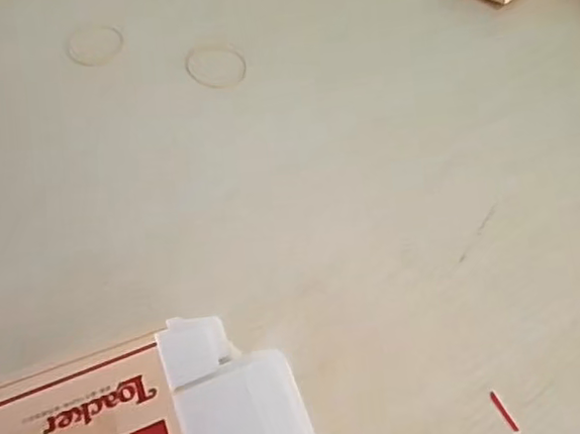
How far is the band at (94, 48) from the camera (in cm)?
50.5
